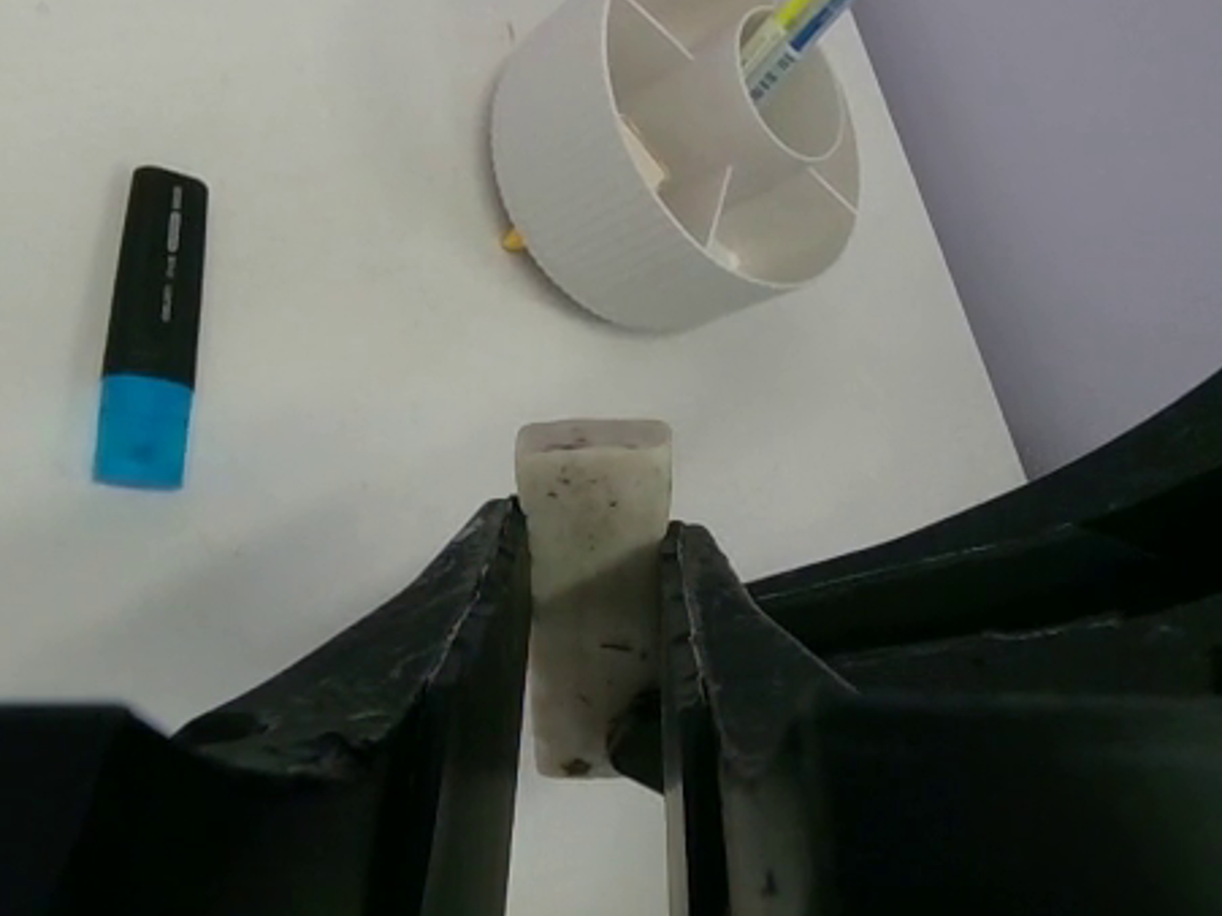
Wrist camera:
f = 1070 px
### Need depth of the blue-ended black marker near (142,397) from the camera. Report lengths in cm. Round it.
32 cm

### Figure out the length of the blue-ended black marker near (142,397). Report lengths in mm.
104 mm

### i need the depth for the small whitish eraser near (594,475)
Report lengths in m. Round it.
0.14 m

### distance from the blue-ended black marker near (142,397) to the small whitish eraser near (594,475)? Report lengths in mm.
236 mm

